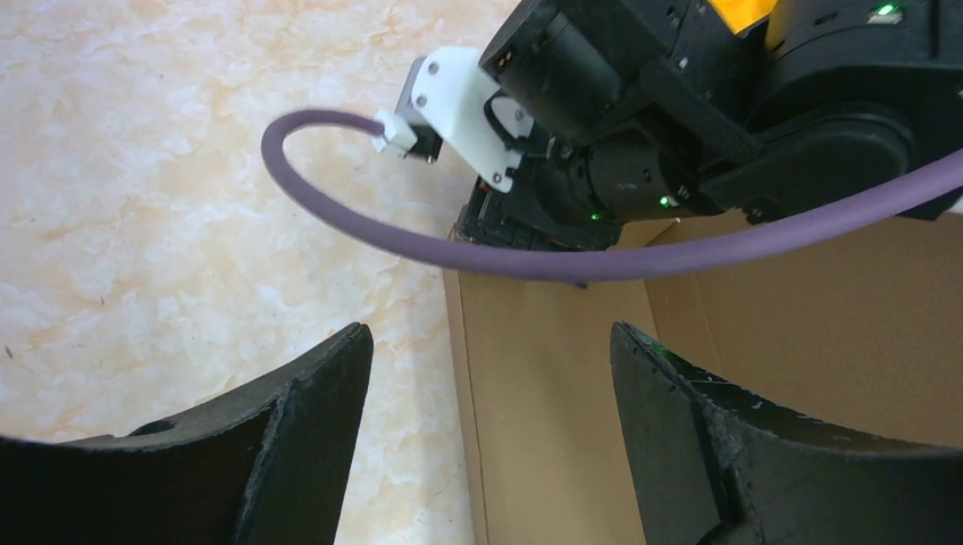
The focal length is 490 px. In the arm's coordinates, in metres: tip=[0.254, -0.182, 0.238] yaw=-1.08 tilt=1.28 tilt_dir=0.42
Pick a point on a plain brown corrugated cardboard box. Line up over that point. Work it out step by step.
Plain brown corrugated cardboard box: pixel (820, 324)
Where the gripper would land: (421, 419)
Error right in the picture ≈ 0.229 m
Error up in the picture ≈ 0.047 m
Picture right, in the arm's axes = (cos(yaw), sin(yaw)) = (cos(-1.08), sin(-1.08)) = (0.471, -0.882)
Picture up, in the arm's axes = (-sin(yaw), cos(yaw)) = (0.882, 0.471)
Move = error right × picture right + error up × picture up = 0.229 × (0.471, -0.882) + 0.047 × (0.882, 0.471) = (0.149, -0.180) m
Target = tip + move = (0.254, -0.182) + (0.149, -0.180) = (0.403, -0.362) m
Distance to move = √(0.149² + (-0.180)²) = 0.234 m
Lined up before the move (within 0.02 m)? 0.234 ≥ 0.02, so no
